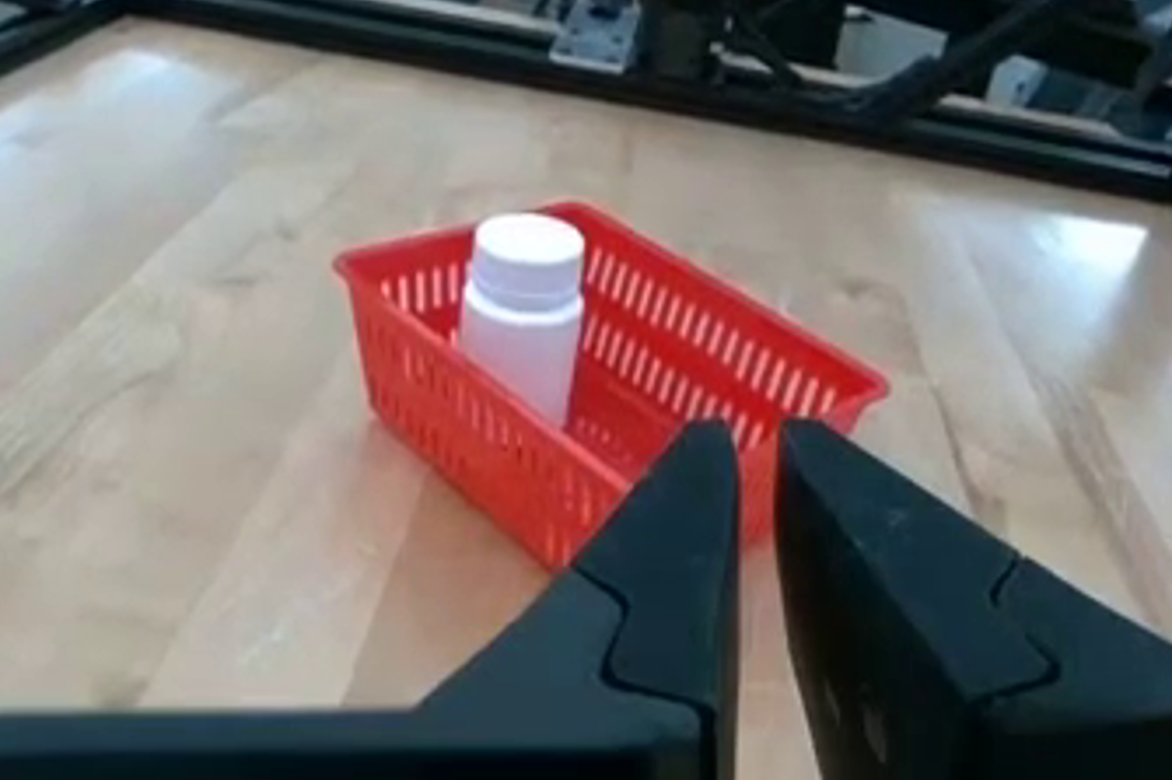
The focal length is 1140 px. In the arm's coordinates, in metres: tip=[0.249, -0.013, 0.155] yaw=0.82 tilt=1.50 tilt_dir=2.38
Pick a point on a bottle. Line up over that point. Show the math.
Bottle: pixel (519, 299)
Going straight down, the gripper lands: below the picture
Offset right in the picture ≈ -0.032 m
Offset up in the picture ≈ 0.228 m
Picture right, in the arm's axes = (cos(yaw), sin(yaw)) = (cos(0.82), sin(0.82)) = (0.682, 0.731)
Picture up, in the arm's axes = (-sin(yaw), cos(yaw)) = (-0.731, 0.682)
Move = offset right × picture right + offset up × picture up = -0.032 × (0.682, 0.731) + 0.228 × (-0.731, 0.682) = (-0.188, 0.132) m
New position = tip + move = (0.249, -0.013) + (-0.188, 0.132) = (0.061, 0.119) m
Length of the move = √((-0.188)² + 0.132²) = 0.230 m
Already lined up (within 0.02 m)? 0.230 ≥ 0.02, so no
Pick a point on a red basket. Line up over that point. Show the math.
Red basket: pixel (690, 355)
Going straight down, the gripper lands: below the picture
Offset right in the picture ≈ 0.030 m
Offset up in the picture ≈ 0.269 m
Picture right, in the arm's axes = (cos(yaw), sin(yaw)) = (cos(0.82), sin(0.82)) = (0.682, 0.731)
Picture up, in the arm's axes = (-sin(yaw), cos(yaw)) = (-0.731, 0.682)
Move = offset right × picture right + offset up × picture up = 0.030 × (0.682, 0.731) + 0.269 × (-0.731, 0.682) = (-0.176, 0.205) m
New position = tip + move = (0.249, -0.013) + (-0.176, 0.205) = (0.073, 0.192) m
Length of the move = √((-0.176)² + 0.205²) = 0.270 m
Already lined up (within 0.02 m)? 0.270 ≥ 0.02, so no
